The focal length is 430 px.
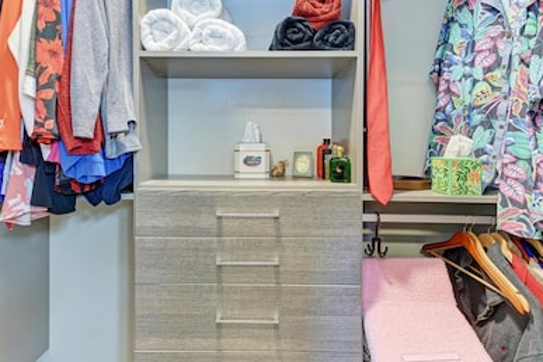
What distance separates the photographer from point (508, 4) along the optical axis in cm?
121

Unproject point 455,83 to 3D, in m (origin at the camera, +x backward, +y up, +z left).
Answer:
(-1.45, 0.34, -0.63)

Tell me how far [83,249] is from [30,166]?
72 centimetres

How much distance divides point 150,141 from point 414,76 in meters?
1.03

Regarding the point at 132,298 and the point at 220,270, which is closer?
the point at 220,270

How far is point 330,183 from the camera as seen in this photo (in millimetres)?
1349

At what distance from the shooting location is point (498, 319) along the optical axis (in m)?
1.31

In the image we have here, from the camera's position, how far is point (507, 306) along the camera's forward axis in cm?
130

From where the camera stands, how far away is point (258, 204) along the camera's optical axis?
1239 mm

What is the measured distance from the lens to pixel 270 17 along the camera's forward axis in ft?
5.36

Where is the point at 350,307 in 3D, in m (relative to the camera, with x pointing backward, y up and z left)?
(-1.26, -0.35, -0.22)

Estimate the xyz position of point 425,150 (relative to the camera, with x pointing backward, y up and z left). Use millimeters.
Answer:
(-1697, 124, -607)

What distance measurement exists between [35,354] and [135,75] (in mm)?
1168

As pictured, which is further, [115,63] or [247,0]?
[247,0]

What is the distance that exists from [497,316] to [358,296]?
0.42 metres

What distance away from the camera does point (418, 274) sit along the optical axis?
4.58 feet

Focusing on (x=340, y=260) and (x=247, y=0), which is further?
(x=247, y=0)

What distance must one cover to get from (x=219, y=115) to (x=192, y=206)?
0.55 metres

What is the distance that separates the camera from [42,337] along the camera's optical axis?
5.68 feet

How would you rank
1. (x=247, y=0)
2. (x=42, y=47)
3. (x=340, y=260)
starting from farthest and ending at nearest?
(x=247, y=0) → (x=340, y=260) → (x=42, y=47)

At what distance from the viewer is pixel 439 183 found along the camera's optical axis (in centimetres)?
130

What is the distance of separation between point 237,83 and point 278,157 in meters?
0.33

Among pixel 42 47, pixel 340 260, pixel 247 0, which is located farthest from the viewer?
pixel 247 0
